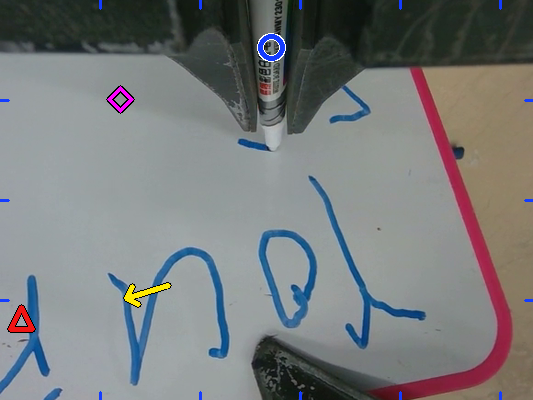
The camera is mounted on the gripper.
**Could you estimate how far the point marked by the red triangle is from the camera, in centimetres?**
16.5

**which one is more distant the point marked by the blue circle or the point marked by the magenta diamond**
point marked by the magenta diamond

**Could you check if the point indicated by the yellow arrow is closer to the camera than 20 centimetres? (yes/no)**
Yes

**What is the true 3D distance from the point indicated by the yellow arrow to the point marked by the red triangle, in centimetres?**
4.4

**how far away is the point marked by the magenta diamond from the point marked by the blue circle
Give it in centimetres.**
12.2

